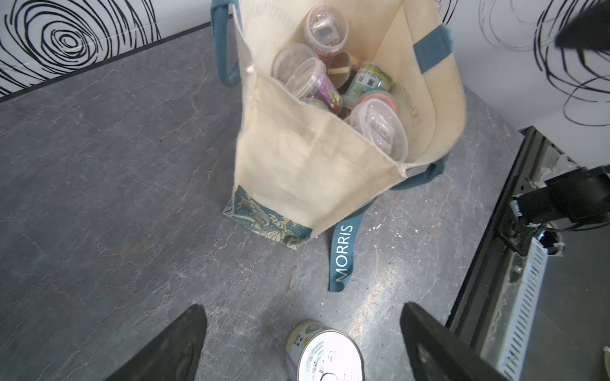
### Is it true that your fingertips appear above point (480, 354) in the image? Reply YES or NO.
YES.

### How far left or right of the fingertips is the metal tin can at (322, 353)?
That's 2cm right.

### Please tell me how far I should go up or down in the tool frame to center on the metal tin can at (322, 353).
The gripper should go 16cm down.

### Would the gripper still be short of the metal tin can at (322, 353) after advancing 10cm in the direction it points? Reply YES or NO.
NO

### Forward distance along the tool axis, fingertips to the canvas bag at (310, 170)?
That'd be 11cm.

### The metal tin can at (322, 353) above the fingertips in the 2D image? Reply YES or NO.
NO.

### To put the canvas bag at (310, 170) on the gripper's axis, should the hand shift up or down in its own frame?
It's up.

